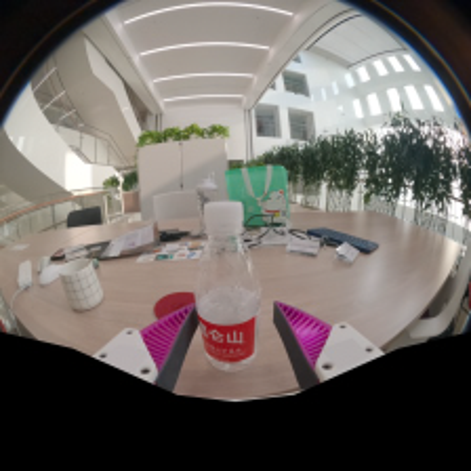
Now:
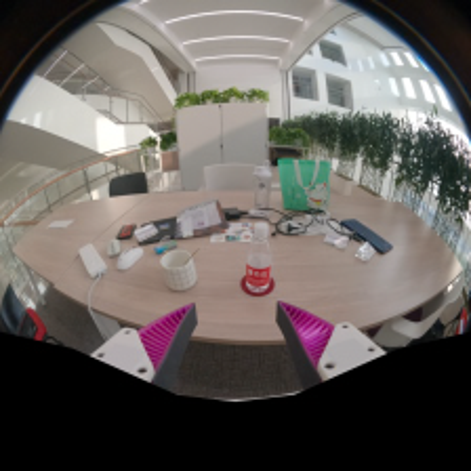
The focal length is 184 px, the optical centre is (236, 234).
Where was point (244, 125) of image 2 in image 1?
[204, 162]
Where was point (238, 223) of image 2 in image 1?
[176, 243]
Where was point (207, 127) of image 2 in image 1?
[167, 166]
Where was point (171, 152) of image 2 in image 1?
[133, 193]
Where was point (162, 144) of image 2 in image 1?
[124, 184]
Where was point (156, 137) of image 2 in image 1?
[118, 177]
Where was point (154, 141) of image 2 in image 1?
[116, 181]
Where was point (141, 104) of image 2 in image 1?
[110, 144]
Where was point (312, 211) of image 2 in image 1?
[269, 224]
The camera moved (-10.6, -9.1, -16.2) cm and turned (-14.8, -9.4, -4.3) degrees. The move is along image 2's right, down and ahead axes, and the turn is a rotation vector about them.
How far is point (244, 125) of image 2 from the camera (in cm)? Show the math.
In image 1: (204, 162)
Lens distortion: too large to triangulate
Depth ≈ 257.2 cm
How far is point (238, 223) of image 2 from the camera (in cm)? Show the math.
In image 1: (176, 243)
Lens distortion: small
With the camera's turn undone = (176, 243) rotated by (14.8, 9.4, 4.3) degrees = (208, 192)
Shift in y = 192 - 223 = -31 px
Pixels from centre = 192 - 234 = -42 px
Depth = (focal length * move down - pixels from centre * move ahead) / shift = (184 * (-9.1) - (-42) * (-16.2)) / (-31) = (-1674.4 - 680.4) / (-31) = -2354.8 / (-31) = 76.0 cm
